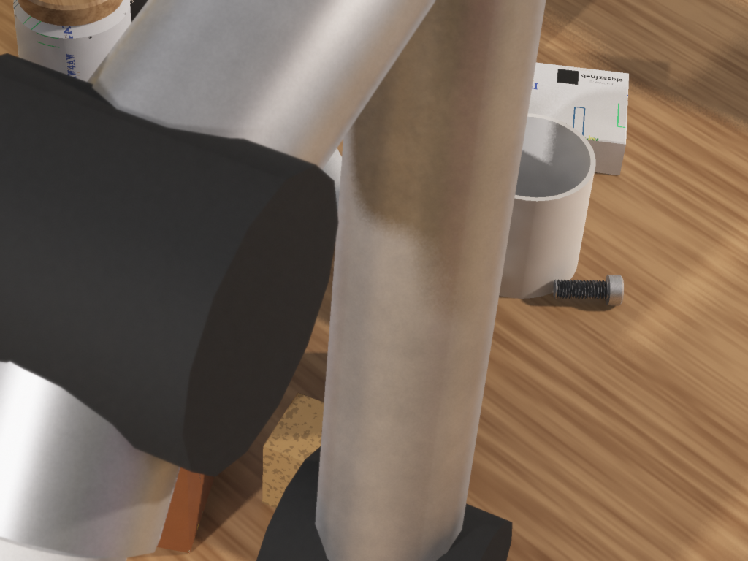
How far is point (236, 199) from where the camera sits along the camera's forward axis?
0.449 meters

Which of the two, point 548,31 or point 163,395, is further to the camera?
point 548,31

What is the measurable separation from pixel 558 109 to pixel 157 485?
2.481 ft

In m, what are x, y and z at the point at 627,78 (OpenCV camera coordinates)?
(0.167, -0.133, 1.225)

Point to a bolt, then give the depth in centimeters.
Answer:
[592, 289], 110.7 centimeters

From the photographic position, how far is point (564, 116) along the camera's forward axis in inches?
47.04

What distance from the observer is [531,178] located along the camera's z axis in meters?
1.146

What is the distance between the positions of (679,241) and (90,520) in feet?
2.442

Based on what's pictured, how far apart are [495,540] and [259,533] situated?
199 millimetres

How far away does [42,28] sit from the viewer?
1074 millimetres

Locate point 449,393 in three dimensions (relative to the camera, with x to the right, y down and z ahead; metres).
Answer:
(0.030, 0.044, 0.727)

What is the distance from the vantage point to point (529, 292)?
1.115 metres

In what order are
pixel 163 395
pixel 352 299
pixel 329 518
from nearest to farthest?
pixel 163 395
pixel 352 299
pixel 329 518

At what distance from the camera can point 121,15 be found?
1087 millimetres

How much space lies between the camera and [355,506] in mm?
776

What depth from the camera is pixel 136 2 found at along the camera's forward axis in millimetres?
1240

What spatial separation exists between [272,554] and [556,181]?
398 mm

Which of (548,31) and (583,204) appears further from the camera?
(548,31)
